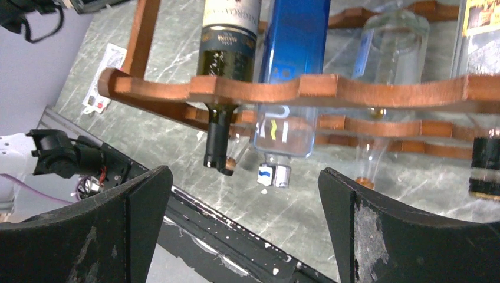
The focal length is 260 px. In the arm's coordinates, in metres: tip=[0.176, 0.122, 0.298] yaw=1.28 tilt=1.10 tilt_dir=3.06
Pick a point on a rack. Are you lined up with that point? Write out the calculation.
Rack: pixel (462, 94)
Where the gripper would land if lowered straight down: (318, 183)
Offset right in the image ~ 0.121 m
Offset up in the image ~ 0.043 m
Image right, in the arm's axes = (cos(yaw), sin(yaw)) = (cos(1.28), sin(1.28)) = (0.287, 0.958)
Image up, in the arm's axes = (-sin(yaw), cos(yaw)) = (-0.958, 0.287)
Move = offset right * image right + offset up * image up = 0.121 * (0.287, 0.958) + 0.043 * (-0.958, 0.287) = (-0.006, 0.128) m
New position = tip + move = (0.176, 0.122) + (-0.006, 0.128) = (0.170, 0.250) m
Distance to move = sqrt((-0.006)**2 + 0.128**2) = 0.128 m
Lined up (within 0.02 m)? 0.128 >= 0.02, so no
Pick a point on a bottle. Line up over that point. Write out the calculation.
Bottle: pixel (296, 33)
Where the gripper would land if lowered straight down: (318, 183)
Offset right in the image ~ 0.011 m (measured in the arm's xy plane; from this camera angle, the point appears left of the landing spot)
Offset up in the image ~ 0.152 m
Image right, in the arm's axes = (cos(yaw), sin(yaw)) = (cos(1.28), sin(1.28)) = (0.287, 0.958)
Image up, in the arm's axes = (-sin(yaw), cos(yaw)) = (-0.958, 0.287)
Move = offset right * image right + offset up * image up = 0.011 * (0.287, 0.958) + 0.152 * (-0.958, 0.287) = (-0.142, 0.054) m
New position = tip + move = (0.176, 0.122) + (-0.142, 0.054) = (0.034, 0.176) m
Distance to move = sqrt((-0.142)**2 + 0.054**2) = 0.152 m
Lined up before moving (within 0.02 m)? 0.152 >= 0.02, so no
